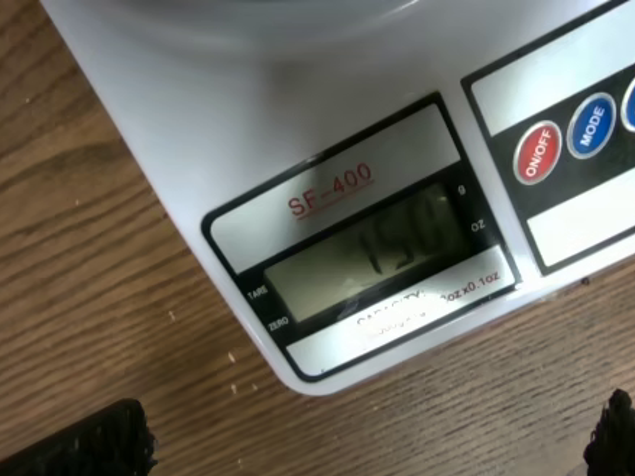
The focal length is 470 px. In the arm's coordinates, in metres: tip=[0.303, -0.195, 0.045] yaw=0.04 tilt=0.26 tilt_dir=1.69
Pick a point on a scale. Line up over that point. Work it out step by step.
Scale: pixel (415, 156)
Spot straight below the gripper: (381, 355)
Error right in the image ≈ 0.008 m
Error up in the image ≈ 0.055 m
Image right, in the arm's axes = (cos(yaw), sin(yaw)) = (cos(0.04), sin(0.04)) = (0.999, 0.040)
Image up, in the arm's axes = (-sin(yaw), cos(yaw)) = (-0.040, 0.999)
Move = error right × image right + error up × image up = 0.008 × (0.999, 0.040) + 0.055 × (-0.040, 0.999) = (0.006, 0.055) m
New position = tip + move = (0.303, -0.195) + (0.006, 0.055) = (0.309, -0.140) m
Distance to move = √(0.006² + 0.055²) = 0.055 m
Lined up before the move (within 0.02 m)? 0.055 ≥ 0.02, so no
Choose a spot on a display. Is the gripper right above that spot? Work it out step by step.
Display: pixel (410, 236)
Spot straight below the gripper: (381, 355)
Error right in the image ≈ 0.007 m
Error up in the image ≈ 0.035 m
Image right, in the arm's axes = (cos(yaw), sin(yaw)) = (cos(0.04), sin(0.04)) = (0.999, 0.040)
Image up, in the arm's axes = (-sin(yaw), cos(yaw)) = (-0.040, 0.999)
Move = error right × image right + error up × image up = 0.007 × (0.999, 0.040) + 0.035 × (-0.040, 0.999) = (0.006, 0.035) m
New position = tip + move = (0.303, -0.195) + (0.006, 0.035) = (0.309, -0.160) m
Distance to move = √(0.006² + 0.035²) = 0.036 m
Lined up (within 0.02 m)? 0.036 ≥ 0.02, so no
